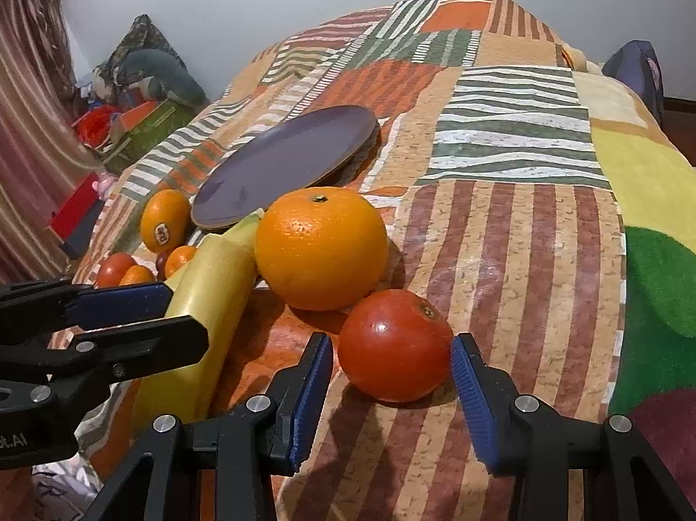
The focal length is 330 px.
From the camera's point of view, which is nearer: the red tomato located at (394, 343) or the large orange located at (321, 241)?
red tomato
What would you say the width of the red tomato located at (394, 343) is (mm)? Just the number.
44
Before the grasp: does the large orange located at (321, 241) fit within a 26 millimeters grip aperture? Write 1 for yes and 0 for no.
0
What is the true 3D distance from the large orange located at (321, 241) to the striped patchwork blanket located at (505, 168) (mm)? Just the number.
137
